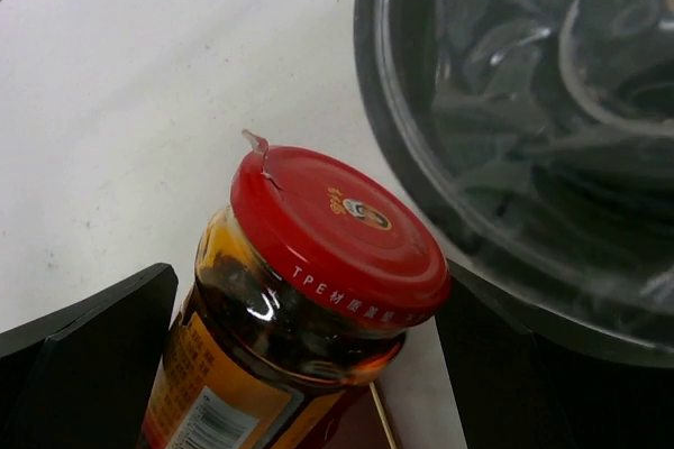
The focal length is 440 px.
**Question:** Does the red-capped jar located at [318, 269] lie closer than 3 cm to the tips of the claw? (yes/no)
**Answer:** no

